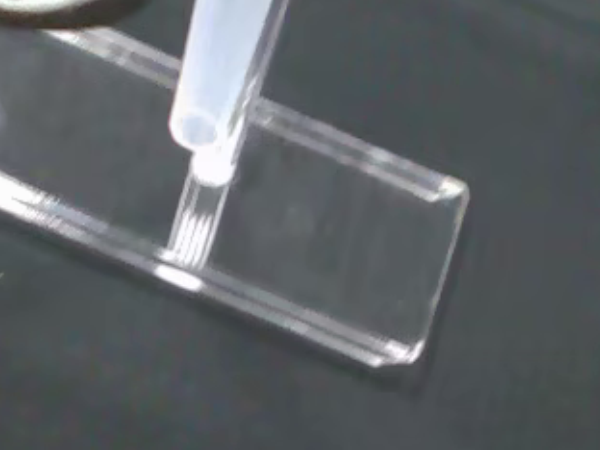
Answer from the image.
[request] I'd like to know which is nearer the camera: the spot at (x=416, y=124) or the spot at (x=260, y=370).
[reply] the spot at (x=260, y=370)
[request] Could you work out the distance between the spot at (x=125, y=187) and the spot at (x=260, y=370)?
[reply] 3.5 in
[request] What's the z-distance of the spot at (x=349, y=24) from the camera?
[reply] 21.2 in
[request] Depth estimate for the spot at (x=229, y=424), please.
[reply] 15.4 in
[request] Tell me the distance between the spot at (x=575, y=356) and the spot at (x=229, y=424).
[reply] 5.7 in
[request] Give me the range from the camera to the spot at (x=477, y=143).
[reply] 20.2 in
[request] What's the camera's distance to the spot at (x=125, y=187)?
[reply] 17.4 in
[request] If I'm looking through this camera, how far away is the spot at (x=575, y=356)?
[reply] 17.8 in
